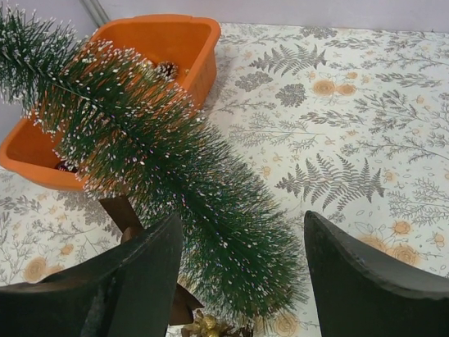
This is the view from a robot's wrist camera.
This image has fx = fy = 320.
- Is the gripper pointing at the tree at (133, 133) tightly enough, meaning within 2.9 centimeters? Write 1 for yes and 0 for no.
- 0
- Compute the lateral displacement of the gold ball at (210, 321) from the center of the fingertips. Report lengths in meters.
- left: 0.033 meters
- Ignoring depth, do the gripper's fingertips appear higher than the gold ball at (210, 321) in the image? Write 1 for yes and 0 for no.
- 1
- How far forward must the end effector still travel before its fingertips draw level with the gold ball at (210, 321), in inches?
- 0.6 inches
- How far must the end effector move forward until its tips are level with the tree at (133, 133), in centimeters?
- 6.3 centimeters
